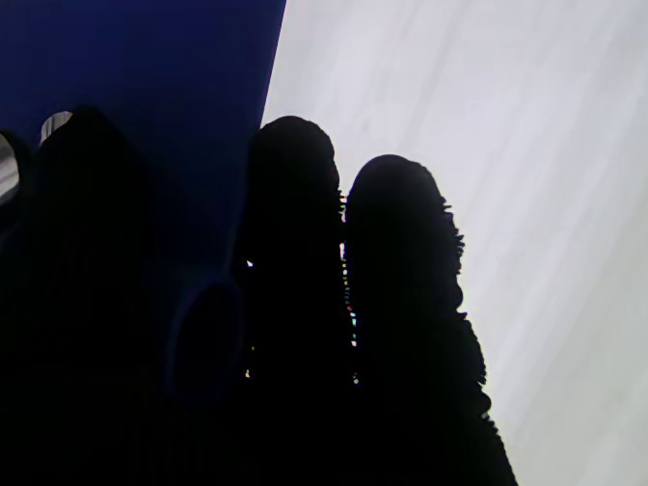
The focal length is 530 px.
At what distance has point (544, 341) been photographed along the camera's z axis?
0.303 meters

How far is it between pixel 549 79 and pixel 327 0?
0.533 feet

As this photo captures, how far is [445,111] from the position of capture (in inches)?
13.21

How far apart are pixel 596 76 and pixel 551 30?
36 millimetres

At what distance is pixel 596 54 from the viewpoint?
0.299 meters

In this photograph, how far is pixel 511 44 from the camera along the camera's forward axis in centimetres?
31.9

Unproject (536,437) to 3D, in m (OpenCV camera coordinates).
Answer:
(0.103, 0.097, 0.304)

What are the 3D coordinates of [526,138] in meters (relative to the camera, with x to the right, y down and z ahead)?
(0.105, -0.057, 0.312)

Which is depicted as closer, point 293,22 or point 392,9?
point 392,9

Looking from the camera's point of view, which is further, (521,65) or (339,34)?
(339,34)

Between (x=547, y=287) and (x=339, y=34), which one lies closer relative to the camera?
(x=547, y=287)

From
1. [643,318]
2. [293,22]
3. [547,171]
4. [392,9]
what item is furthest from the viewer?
[293,22]

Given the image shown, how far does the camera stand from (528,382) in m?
0.306

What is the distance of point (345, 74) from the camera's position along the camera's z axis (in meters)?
0.371

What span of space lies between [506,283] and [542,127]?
0.085 m

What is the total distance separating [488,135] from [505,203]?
0.040 metres

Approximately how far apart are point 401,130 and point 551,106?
81 millimetres

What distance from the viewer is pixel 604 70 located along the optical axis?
0.975ft

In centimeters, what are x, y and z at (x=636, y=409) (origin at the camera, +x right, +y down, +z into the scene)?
(13.9, 7.5, 28.4)

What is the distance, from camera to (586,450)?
0.294 metres

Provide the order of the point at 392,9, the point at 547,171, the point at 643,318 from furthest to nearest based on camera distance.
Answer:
the point at 392,9, the point at 547,171, the point at 643,318

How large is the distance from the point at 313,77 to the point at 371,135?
67mm

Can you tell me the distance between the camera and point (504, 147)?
12.51 inches
